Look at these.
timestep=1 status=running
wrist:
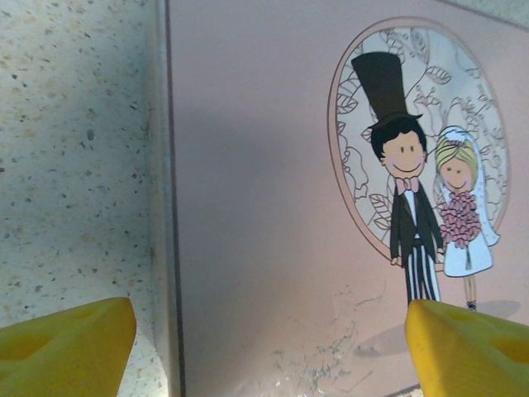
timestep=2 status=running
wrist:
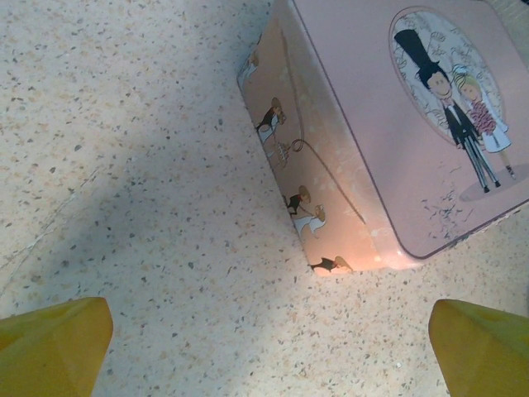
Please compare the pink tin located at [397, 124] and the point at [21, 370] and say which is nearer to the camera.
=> point at [21, 370]
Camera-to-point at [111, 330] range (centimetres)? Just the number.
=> 9.5
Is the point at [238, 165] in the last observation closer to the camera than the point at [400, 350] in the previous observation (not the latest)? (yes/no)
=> no
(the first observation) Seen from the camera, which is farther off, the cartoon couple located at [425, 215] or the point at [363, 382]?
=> cartoon couple located at [425, 215]
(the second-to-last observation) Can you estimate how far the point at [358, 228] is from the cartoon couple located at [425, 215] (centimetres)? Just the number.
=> 3.8
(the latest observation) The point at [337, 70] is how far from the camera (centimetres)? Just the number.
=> 17.8
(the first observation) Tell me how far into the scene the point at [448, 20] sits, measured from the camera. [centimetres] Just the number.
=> 15.8
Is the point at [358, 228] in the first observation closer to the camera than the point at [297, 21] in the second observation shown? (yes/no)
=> yes
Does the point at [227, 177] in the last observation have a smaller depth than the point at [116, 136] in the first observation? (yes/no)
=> no
